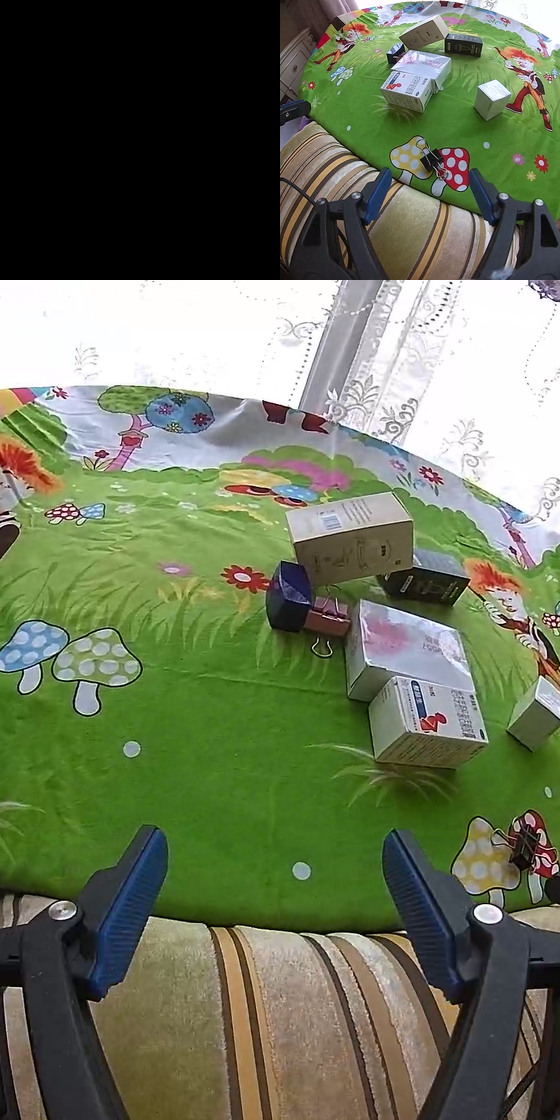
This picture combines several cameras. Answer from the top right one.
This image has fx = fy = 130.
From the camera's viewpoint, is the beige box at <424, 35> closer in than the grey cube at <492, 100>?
No.
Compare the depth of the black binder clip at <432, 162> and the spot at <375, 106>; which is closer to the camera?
black binder clip at <432, 162>
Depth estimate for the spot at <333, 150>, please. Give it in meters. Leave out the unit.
0.173
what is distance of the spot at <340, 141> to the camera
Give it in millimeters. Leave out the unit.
211
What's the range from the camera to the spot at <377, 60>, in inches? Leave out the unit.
10.8
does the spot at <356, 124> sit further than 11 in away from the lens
No.
